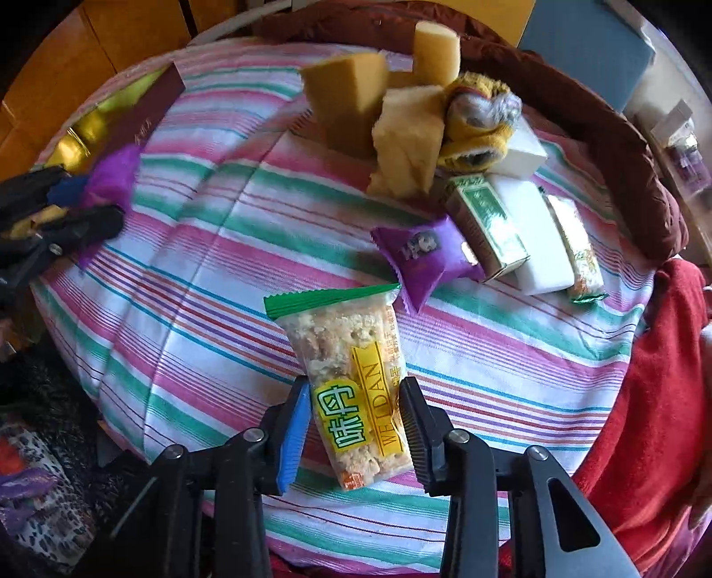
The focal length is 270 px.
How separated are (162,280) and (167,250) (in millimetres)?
31

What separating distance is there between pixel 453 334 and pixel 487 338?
3.0cm

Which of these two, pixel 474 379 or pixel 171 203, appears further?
pixel 171 203

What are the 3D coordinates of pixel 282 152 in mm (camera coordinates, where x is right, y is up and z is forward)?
(-76, 167, 246)

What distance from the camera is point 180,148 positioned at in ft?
0.831

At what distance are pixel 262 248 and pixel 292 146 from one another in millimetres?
125

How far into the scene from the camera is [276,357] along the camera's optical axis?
0.198 metres

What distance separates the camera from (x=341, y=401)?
11.9 centimetres

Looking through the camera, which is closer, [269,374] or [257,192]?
[269,374]

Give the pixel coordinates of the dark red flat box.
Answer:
[151, 111]

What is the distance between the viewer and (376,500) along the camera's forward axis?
0.171 meters

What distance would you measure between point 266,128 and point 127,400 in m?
0.328

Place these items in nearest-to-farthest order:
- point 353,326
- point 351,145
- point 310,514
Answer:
point 353,326 < point 310,514 < point 351,145

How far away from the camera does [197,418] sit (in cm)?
18.3

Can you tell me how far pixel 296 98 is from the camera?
0.273 meters

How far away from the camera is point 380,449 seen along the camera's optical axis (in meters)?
0.119

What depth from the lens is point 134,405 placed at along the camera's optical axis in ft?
0.590

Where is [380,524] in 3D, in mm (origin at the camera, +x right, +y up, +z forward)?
(20, -167, 166)
